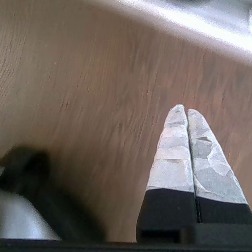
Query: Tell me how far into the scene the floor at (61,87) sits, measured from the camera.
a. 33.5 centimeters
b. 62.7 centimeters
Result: b
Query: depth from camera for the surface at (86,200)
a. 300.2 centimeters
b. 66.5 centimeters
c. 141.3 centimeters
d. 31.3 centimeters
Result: b
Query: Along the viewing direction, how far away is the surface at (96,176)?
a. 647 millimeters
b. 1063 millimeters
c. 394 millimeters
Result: a
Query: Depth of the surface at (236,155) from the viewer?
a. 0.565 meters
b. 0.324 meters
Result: a
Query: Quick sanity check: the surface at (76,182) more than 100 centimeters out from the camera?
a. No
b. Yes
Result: a
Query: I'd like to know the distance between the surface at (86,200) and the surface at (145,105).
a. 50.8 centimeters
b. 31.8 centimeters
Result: b
